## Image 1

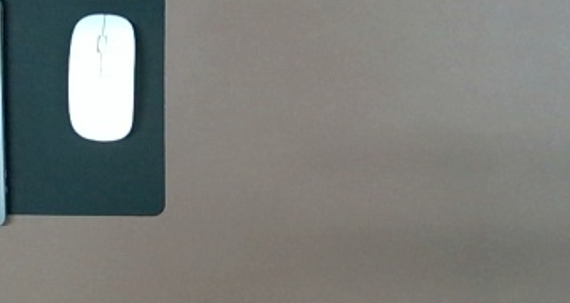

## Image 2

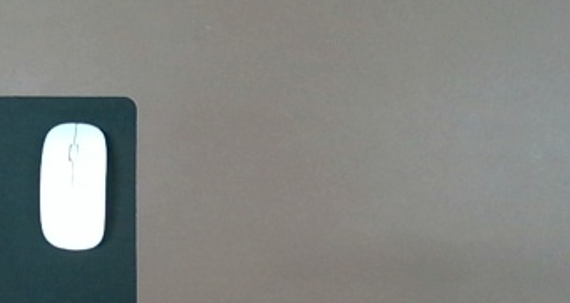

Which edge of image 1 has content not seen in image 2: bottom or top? bottom
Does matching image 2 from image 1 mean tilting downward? no
